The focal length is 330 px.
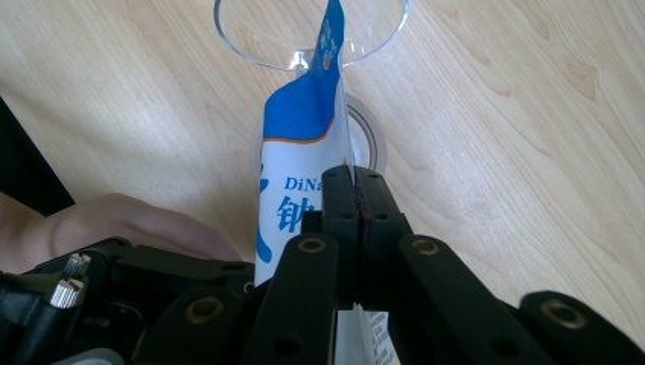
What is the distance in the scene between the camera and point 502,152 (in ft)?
0.947

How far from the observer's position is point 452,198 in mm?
288

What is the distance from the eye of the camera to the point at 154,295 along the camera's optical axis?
4.73 inches

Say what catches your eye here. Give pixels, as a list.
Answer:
- clear glass (251,29)

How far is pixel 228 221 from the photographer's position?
282mm

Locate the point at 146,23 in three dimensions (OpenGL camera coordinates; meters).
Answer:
(-0.148, 0.134, -0.277)

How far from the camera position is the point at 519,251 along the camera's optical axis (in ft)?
0.953

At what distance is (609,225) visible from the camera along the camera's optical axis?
0.293 meters

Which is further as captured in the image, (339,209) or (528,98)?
(528,98)

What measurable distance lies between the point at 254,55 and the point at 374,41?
104 millimetres

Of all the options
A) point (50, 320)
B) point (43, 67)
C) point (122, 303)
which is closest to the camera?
point (50, 320)

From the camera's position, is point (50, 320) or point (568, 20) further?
point (568, 20)

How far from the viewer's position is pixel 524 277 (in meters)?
0.291

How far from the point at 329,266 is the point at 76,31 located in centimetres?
32.8

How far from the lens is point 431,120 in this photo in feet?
0.939

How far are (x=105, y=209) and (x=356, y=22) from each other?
0.777 feet

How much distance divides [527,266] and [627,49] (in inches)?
8.32

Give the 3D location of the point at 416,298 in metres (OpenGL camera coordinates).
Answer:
(0.019, -0.023, -0.065)
